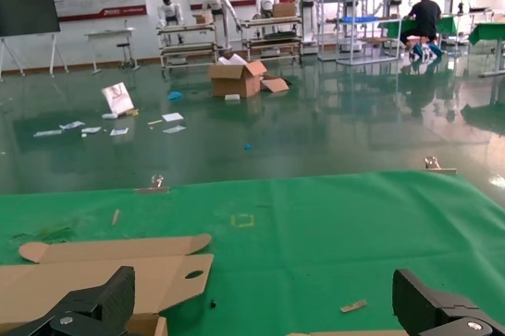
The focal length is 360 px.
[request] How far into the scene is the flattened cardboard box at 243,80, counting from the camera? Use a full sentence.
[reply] The camera sees the flattened cardboard box at 243,80 at a depth of 422.5 cm.
